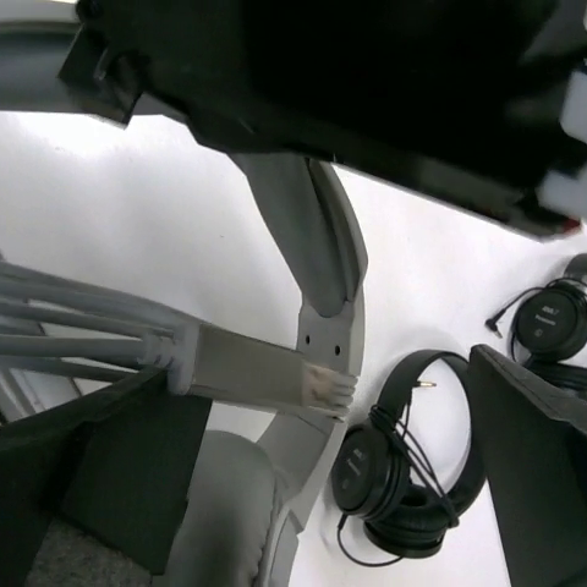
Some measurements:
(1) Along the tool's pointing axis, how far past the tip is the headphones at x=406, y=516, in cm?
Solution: 2.3 cm
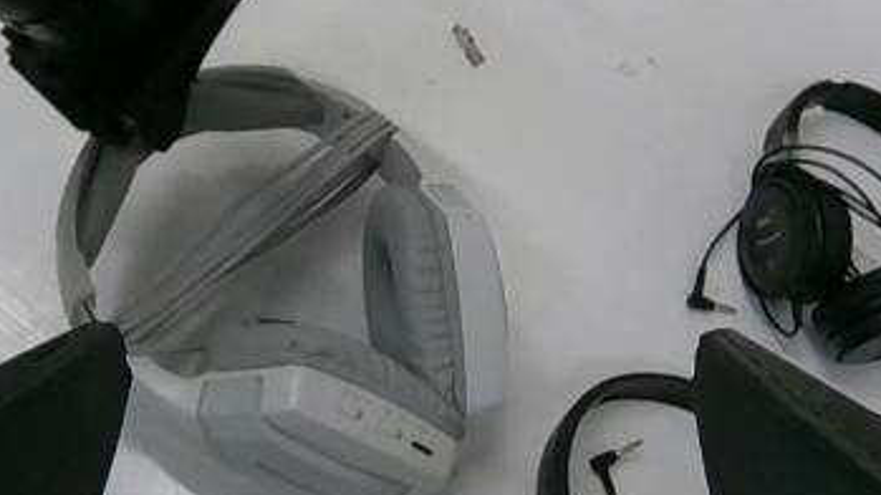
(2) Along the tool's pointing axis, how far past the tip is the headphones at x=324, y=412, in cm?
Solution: 10.8 cm
